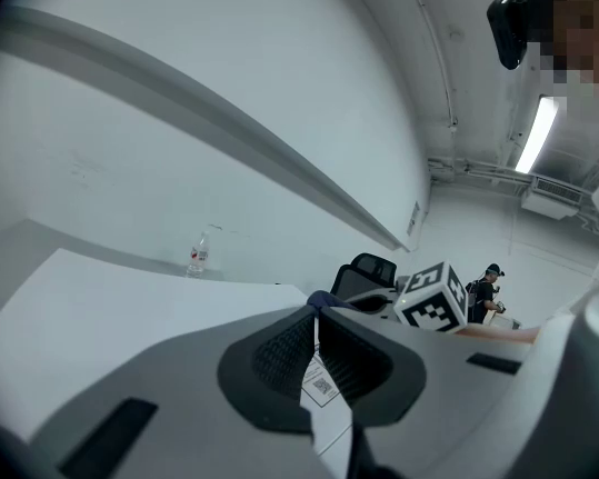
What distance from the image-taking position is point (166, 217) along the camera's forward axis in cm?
63.9

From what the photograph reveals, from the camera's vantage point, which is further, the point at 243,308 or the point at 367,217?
the point at 367,217

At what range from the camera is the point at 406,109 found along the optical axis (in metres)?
1.318

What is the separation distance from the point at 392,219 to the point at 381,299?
68.90 inches

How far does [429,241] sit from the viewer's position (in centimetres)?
257.9

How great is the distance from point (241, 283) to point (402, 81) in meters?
2.281

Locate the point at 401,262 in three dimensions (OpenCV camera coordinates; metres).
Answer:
(1.761, 0.429, 2.594)

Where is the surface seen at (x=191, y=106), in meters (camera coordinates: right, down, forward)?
(-0.472, -0.551, 0.528)

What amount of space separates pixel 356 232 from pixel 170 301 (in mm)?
1537

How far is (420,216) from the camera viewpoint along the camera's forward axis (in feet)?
8.166

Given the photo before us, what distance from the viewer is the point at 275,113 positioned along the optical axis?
2.061ft

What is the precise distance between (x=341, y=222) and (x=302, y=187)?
512 millimetres

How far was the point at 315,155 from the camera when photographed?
832mm

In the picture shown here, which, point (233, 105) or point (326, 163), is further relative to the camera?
point (326, 163)

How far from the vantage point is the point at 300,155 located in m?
0.788

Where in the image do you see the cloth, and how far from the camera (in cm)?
(320, 300), 27.3 cm

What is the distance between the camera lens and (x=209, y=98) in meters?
0.500

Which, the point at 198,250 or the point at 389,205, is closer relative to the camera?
the point at 198,250
